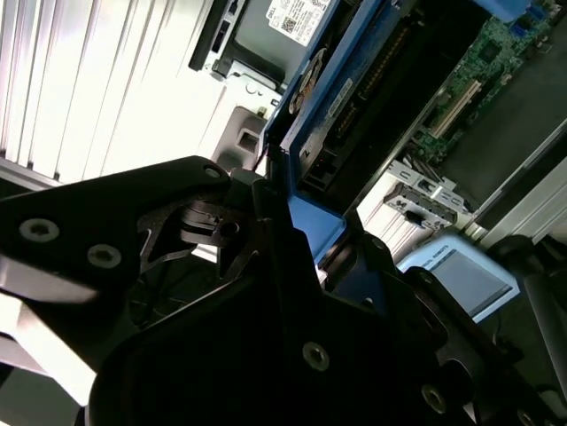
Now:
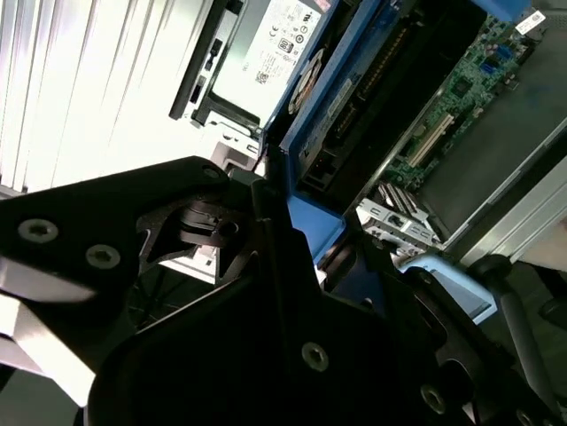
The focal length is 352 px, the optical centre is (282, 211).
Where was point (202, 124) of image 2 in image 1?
[224, 76]
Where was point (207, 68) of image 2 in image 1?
[231, 12]
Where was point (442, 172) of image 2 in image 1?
[467, 144]
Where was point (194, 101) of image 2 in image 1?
[216, 50]
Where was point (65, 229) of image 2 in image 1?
on the gripper
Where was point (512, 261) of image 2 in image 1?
[534, 242]
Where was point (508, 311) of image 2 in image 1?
[531, 293]
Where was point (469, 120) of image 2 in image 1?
[497, 88]
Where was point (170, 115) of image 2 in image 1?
[190, 66]
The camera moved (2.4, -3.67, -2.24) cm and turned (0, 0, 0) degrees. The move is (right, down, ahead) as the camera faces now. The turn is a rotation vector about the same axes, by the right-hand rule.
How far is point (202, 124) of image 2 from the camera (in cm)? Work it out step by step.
Match in image 1: (224, 76)
Lens distortion: small
Without the rotation = (224, 76) rotated by (0, 0, 0) degrees = (224, 76)
Disparity in y = 76 - 124 = -48 px
Pixels from centre = 76 - 211 = -135 px
Depth = (focal length * move down - pixels from centre * move ahead) / disparity = (352 * (-3.67) - (-135) * (-2.24)) / (-48) = (-1291.84 - 302.4) / (-48) = -1594.24 / (-48) = 33.2 cm
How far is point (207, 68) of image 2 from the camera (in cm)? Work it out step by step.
Match in image 1: (231, 12)
Lens distortion: small
Without the rotation = (231, 12) rotated by (0, 0, 0) degrees = (231, 12)
Disparity in y = 12 - 68 = -56 px
Pixels from centre = 12 - 211 = -199 px
Depth = (focal length * move down - pixels from centre * move ahead) / disparity = (352 * (-3.67) - (-199) * (-2.24)) / (-56) = (-1291.84 - 445.76) / (-56) = -1737.6 / (-56) = 31.0 cm
